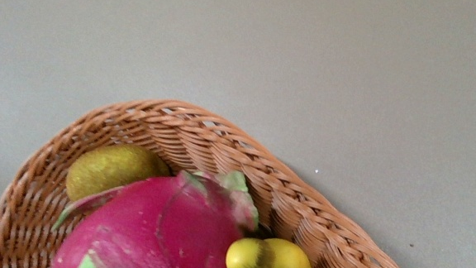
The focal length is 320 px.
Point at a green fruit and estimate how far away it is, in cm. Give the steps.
Pixel: (109, 167)
Edge pixels: (66, 179), (157, 155)
Apparent size = sqrt((157 - 66)^2 + (179 - 155)^2) = 94 px
True size ≈ 6.1 cm
Distance = focal length * true size / apparent size = 320 * 6.1 / 94 = 20.8 cm
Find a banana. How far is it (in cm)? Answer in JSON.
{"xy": [273, 263], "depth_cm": 15.3}
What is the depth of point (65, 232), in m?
0.270
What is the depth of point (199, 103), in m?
0.287
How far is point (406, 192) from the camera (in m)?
0.230
